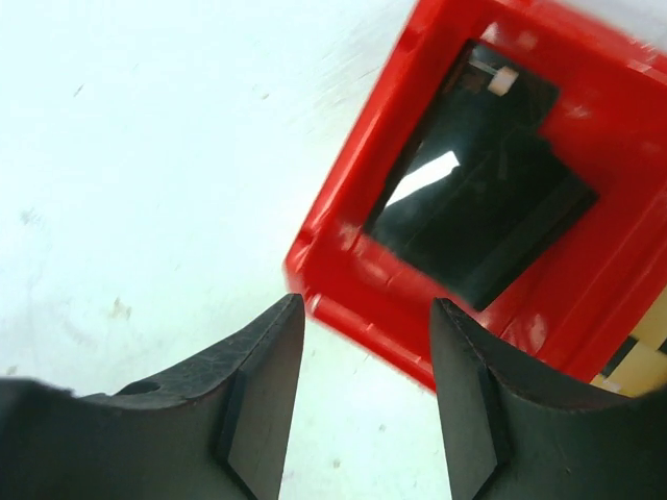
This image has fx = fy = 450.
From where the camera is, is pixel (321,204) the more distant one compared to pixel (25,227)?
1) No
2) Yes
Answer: 1)
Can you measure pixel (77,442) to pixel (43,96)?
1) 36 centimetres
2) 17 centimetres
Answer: 1)
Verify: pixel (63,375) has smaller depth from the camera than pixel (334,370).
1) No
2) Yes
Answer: 1)
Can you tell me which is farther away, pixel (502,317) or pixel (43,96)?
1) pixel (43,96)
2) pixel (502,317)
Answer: 1)
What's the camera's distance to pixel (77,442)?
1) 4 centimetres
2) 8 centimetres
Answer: 1)
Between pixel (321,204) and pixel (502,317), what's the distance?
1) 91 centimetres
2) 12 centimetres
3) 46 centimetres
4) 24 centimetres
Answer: 2)
